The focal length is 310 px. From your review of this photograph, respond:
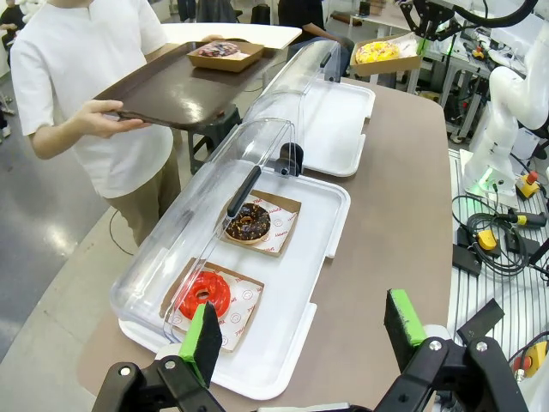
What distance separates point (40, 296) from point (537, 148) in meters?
3.497

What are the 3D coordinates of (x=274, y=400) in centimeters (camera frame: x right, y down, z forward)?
(0.0, 28.8, 41.1)

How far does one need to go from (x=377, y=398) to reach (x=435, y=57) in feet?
7.410

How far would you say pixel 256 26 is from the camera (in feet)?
5.098

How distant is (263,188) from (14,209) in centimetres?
221.7

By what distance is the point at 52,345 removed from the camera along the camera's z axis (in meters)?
1.192

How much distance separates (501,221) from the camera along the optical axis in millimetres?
788

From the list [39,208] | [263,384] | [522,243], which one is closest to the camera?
[263,384]

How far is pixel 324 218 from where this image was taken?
2.063 ft

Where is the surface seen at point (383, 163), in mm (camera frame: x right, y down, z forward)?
(278, -120, 756)

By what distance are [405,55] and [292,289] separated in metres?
0.487

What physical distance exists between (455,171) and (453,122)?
1738 mm

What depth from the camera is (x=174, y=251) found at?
391 mm

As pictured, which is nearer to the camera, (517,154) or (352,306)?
(352,306)

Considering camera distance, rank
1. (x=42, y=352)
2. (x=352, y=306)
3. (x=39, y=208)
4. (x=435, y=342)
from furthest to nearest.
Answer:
(x=39, y=208) → (x=42, y=352) → (x=352, y=306) → (x=435, y=342)

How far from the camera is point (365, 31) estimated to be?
150.09 inches

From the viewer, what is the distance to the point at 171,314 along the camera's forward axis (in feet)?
1.143

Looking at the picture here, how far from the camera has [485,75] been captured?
174.6 cm

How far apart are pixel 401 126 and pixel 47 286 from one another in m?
1.892

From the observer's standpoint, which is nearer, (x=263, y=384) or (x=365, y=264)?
(x=263, y=384)

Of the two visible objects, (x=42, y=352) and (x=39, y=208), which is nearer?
(x=42, y=352)

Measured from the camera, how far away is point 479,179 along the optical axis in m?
0.879

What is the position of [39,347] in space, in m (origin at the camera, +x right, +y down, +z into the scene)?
(-1.228, 0.714, 1.171)
